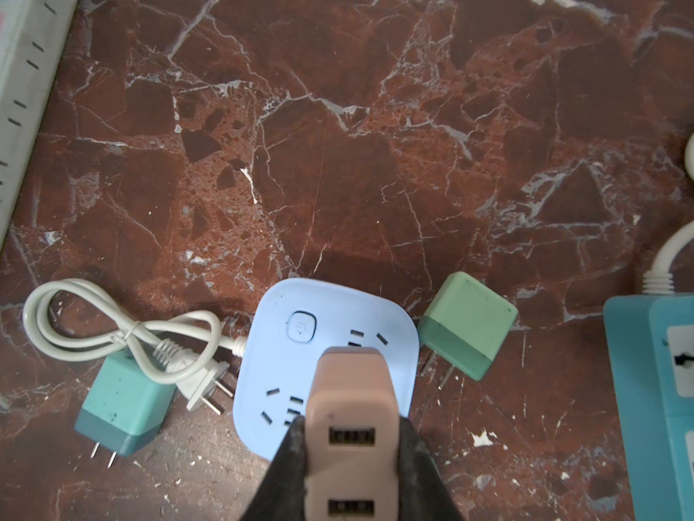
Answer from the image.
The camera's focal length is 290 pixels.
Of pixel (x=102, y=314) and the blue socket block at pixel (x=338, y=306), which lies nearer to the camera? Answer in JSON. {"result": "blue socket block at pixel (x=338, y=306)"}
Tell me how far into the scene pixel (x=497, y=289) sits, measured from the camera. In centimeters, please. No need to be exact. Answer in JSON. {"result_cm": 19}
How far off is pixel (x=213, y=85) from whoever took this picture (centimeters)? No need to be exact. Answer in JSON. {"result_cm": 22}
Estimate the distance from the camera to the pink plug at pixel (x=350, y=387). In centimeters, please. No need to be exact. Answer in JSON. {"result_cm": 8}
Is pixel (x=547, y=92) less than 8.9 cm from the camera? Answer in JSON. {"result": false}
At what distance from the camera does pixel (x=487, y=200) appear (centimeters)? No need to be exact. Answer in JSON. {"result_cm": 20}
